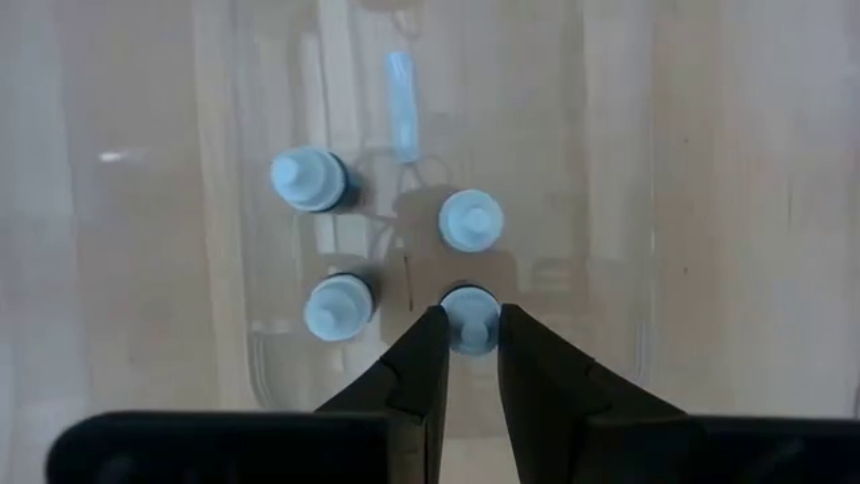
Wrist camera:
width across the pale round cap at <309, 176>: 1.9 cm.
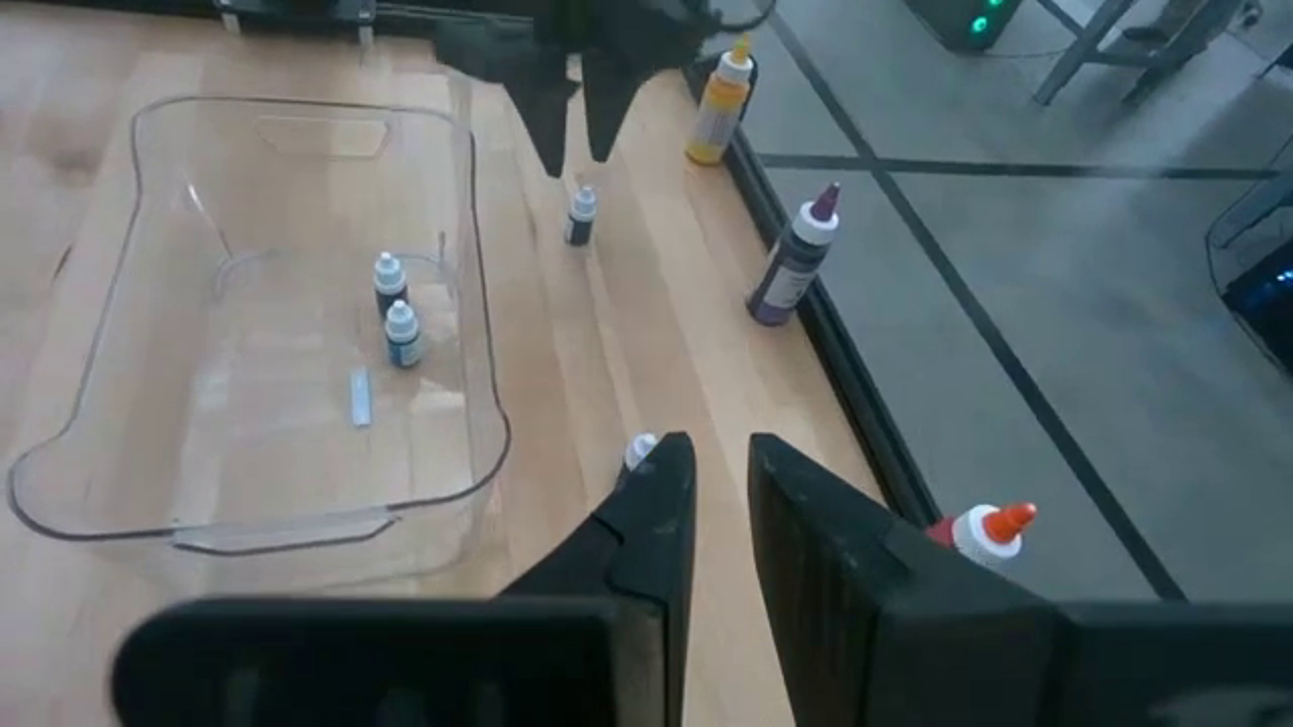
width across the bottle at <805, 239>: 3.5 cm.
